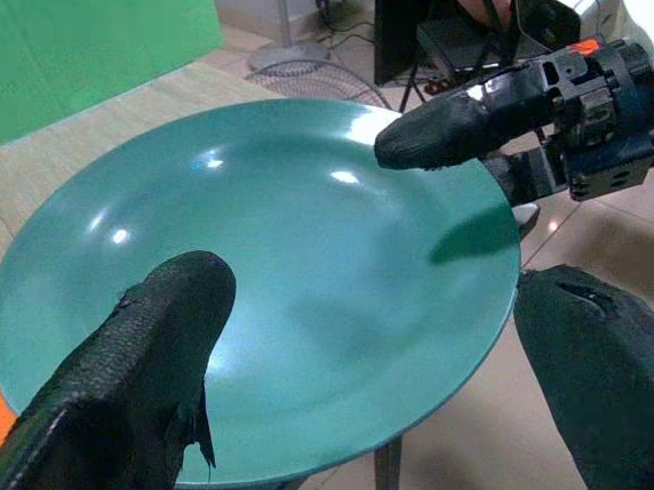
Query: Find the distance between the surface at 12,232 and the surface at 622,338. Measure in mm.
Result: 308 millimetres.
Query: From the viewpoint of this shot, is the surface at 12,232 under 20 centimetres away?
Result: Nope.
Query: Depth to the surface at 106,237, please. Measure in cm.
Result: 23.9 centimetres.
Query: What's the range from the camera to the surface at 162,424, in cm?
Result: 7.1 centimetres.
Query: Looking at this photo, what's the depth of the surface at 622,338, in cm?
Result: 7.0 centimetres.
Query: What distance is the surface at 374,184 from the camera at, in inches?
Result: 9.8 inches.
